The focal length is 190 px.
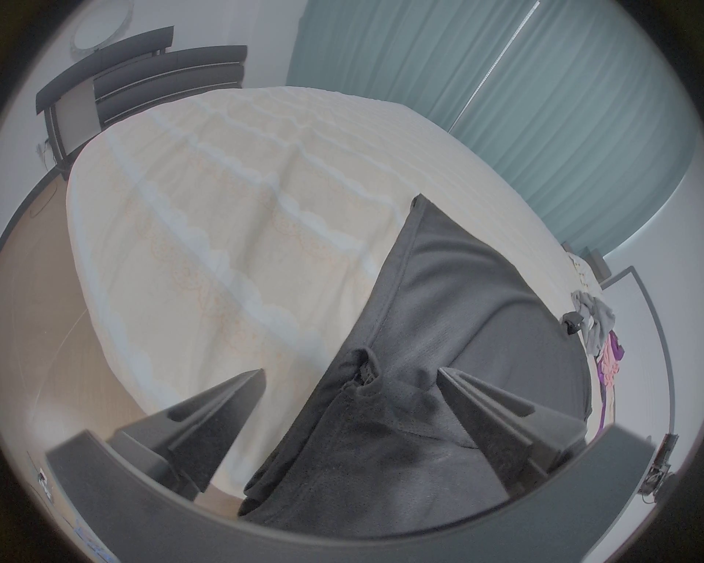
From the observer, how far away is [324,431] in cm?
7.7

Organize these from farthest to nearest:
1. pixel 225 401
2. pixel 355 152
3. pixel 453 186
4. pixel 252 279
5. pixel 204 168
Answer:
pixel 453 186 → pixel 355 152 → pixel 204 168 → pixel 252 279 → pixel 225 401

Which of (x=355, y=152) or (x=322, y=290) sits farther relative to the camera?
(x=355, y=152)

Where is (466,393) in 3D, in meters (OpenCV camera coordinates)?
(0.048, 0.046, 0.065)

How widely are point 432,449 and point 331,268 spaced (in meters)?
0.135

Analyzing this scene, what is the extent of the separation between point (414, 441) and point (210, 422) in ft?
0.336

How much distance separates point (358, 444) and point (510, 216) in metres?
0.623

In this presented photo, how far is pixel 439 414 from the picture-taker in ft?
0.328

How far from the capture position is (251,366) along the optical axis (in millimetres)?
87

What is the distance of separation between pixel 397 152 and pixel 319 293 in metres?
0.322

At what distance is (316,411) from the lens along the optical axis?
8.6 centimetres

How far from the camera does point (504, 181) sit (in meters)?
0.825

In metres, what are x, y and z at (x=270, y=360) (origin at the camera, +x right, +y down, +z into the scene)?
(-0.043, 0.042, 0.093)

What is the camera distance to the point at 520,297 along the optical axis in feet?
0.684

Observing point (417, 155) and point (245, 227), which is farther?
point (417, 155)

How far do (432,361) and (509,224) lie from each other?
463mm

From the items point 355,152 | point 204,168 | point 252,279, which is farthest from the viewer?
point 355,152

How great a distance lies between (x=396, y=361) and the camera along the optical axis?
0.114m

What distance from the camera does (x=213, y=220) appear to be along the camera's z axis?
115mm

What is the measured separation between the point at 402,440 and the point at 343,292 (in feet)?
0.319

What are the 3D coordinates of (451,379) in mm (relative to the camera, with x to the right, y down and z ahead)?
(47, 46, 77)

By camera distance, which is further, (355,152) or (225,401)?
(355,152)

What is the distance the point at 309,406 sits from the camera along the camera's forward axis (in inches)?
3.41
